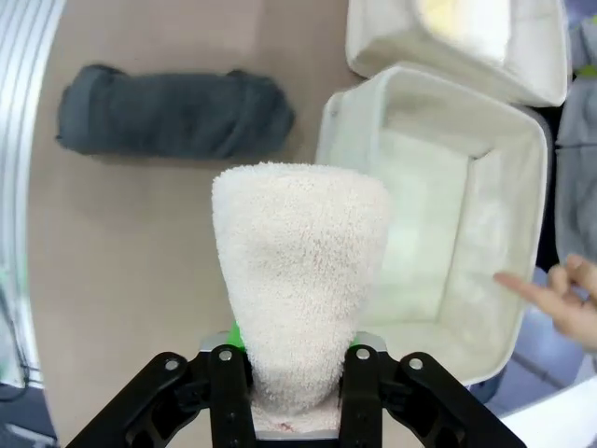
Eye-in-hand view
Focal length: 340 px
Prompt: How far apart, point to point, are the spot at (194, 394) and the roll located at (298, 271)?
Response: 52 millimeters

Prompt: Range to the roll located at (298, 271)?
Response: 103 millimeters

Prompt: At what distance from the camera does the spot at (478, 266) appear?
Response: 378 millimeters

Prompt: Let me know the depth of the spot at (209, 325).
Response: 353 millimeters

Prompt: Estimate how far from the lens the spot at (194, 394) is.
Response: 96 millimeters

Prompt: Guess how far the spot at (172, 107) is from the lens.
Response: 241 millimeters

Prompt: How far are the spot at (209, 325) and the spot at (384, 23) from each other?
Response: 346 millimeters

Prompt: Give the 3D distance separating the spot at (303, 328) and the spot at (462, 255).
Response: 360 millimeters

